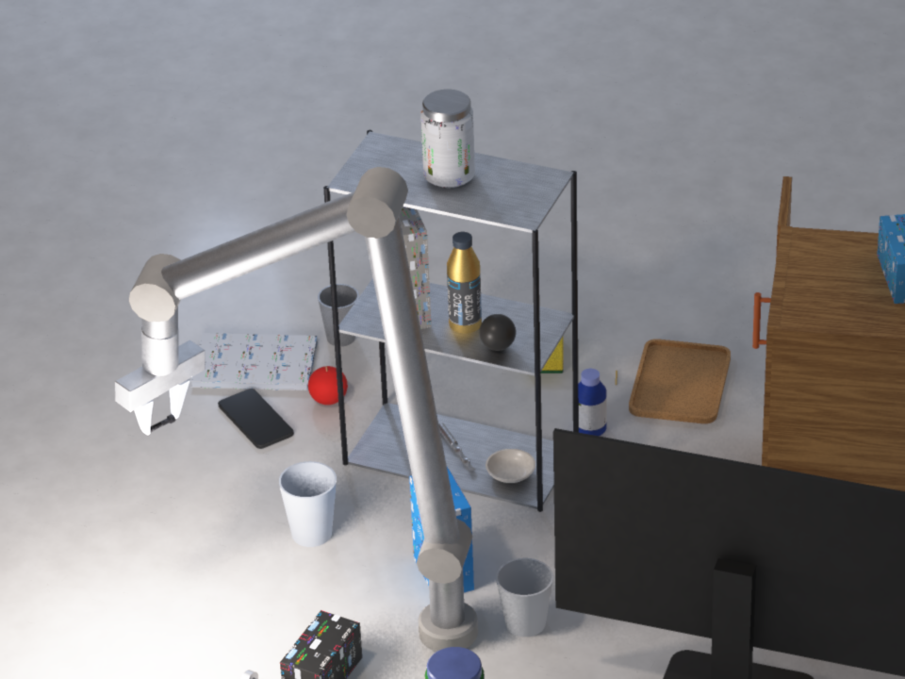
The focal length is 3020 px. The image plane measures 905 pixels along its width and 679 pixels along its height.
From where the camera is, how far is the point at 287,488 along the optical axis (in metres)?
4.70

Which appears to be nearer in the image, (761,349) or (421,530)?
(421,530)

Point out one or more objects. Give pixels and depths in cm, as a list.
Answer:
- tray (680,381): 500.7 cm

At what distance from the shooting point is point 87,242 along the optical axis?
17.665 ft

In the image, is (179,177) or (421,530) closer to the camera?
(421,530)

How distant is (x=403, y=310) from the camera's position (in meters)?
4.16

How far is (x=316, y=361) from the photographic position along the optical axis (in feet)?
16.69

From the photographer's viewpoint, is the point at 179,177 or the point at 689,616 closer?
the point at 689,616

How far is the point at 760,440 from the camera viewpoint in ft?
16.01

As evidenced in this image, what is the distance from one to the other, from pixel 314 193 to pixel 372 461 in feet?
2.57

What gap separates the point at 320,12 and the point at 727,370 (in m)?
1.40

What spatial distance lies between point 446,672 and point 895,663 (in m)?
0.63

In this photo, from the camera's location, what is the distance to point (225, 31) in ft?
19.51

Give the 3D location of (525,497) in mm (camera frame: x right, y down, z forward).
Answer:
(116, 250, 4779)

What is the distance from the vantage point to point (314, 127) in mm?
5660

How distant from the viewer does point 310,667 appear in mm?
4387

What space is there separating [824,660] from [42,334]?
1583 mm

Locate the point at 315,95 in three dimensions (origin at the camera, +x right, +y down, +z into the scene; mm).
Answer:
(-261, -464, 5748)
